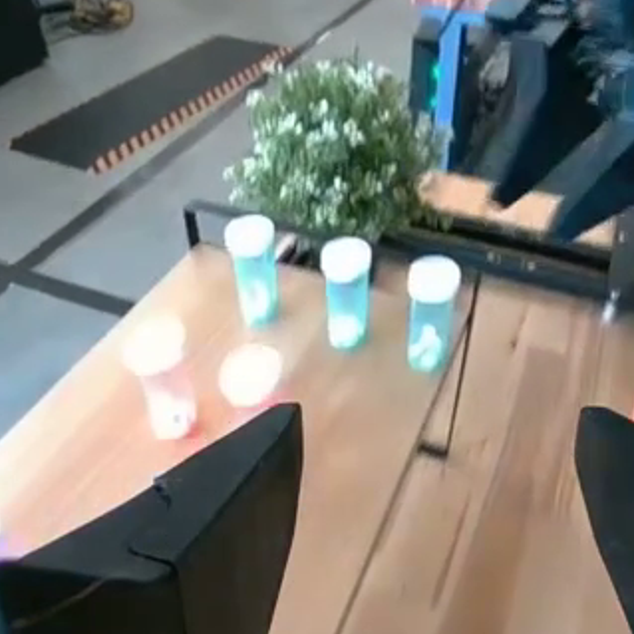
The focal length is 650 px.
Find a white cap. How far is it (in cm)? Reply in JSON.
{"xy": [436, 271], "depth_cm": 34.4}
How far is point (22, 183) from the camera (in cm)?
231.5
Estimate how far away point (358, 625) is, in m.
0.405
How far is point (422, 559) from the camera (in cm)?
43.9
